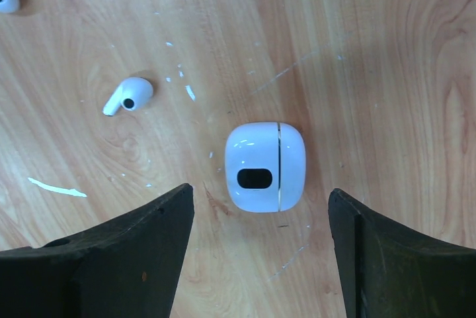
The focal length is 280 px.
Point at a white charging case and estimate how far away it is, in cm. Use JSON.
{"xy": [265, 147], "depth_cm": 14.9}
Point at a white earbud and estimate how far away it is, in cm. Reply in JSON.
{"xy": [133, 93], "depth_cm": 14.1}
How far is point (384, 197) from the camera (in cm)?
19.1
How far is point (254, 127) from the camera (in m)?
0.153
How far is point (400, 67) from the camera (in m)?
0.156
